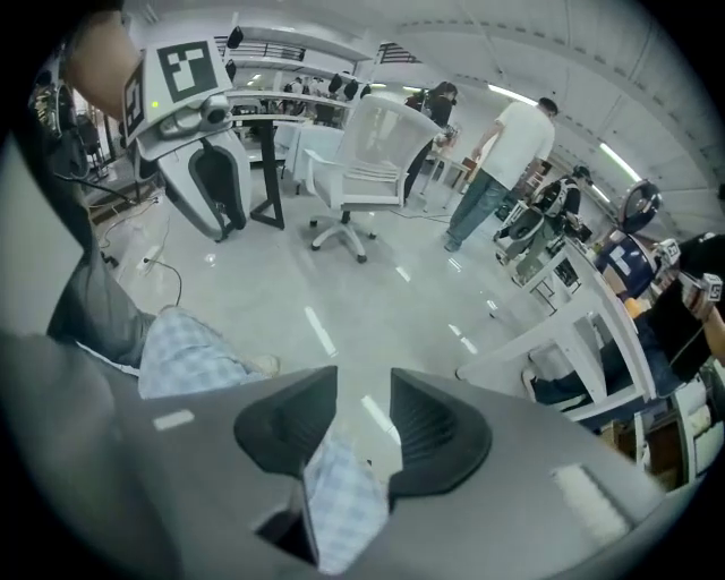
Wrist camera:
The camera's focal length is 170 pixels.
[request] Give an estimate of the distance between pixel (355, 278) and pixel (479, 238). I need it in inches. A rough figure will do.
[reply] Around 84 in
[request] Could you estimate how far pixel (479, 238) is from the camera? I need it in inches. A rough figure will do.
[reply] Around 86 in
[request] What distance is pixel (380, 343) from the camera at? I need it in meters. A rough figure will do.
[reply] Around 0.82 m
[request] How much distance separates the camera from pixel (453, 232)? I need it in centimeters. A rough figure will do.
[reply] Around 164 cm
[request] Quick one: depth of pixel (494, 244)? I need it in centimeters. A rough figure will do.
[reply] Around 224 cm
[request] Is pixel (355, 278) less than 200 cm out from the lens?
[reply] Yep
